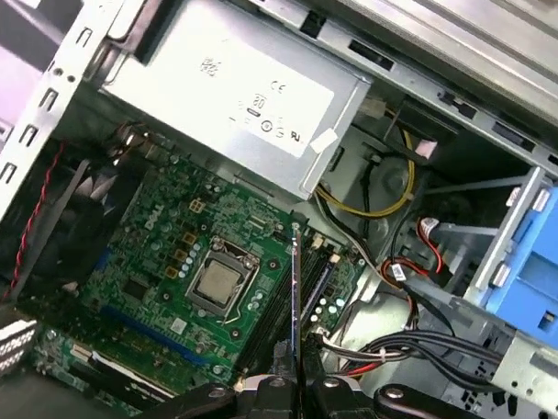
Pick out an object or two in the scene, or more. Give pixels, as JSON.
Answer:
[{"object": "ram", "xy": [295, 293]}]

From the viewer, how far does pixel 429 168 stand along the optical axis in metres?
0.35

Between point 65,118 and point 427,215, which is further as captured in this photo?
point 427,215

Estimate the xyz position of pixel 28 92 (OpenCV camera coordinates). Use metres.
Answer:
(-0.242, -0.114, 0.347)

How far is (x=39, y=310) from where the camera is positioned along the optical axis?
0.28 m

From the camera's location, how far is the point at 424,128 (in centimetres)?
21.2

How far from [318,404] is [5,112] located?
1.311 ft

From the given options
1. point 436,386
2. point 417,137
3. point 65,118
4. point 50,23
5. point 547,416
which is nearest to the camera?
point 65,118

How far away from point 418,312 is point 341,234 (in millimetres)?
98

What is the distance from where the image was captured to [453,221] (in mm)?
276

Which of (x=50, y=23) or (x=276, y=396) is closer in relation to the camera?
(x=276, y=396)

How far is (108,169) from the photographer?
0.25m

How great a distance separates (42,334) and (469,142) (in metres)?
0.40

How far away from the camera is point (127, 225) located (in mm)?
343

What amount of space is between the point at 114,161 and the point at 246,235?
133 mm

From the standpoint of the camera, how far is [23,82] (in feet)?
1.14

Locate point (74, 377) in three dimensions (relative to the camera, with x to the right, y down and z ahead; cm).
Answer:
(-19.5, 16.0, 33.8)

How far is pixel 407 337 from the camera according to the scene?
296 millimetres
